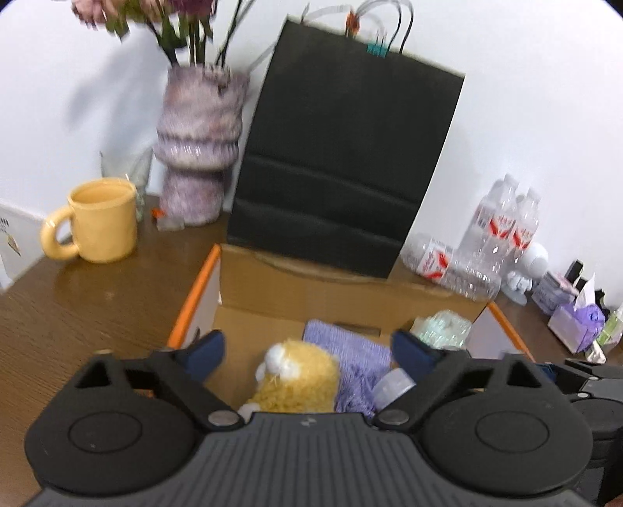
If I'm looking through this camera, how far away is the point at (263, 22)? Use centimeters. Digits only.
35.7

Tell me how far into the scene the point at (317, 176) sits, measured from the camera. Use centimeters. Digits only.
38.1

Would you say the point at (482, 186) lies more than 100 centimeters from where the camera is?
no

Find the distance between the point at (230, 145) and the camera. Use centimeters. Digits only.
39.4

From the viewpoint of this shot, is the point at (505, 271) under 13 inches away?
no

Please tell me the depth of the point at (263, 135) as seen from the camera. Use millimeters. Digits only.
353

